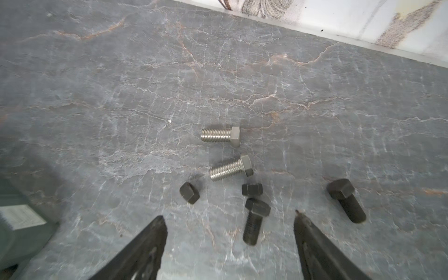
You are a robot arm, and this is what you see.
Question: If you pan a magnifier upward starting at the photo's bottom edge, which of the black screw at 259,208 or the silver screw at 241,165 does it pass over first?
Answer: The black screw.

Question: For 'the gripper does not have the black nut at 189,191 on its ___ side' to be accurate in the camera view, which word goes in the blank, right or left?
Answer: Right.

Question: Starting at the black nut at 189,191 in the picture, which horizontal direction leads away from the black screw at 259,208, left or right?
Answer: Left.

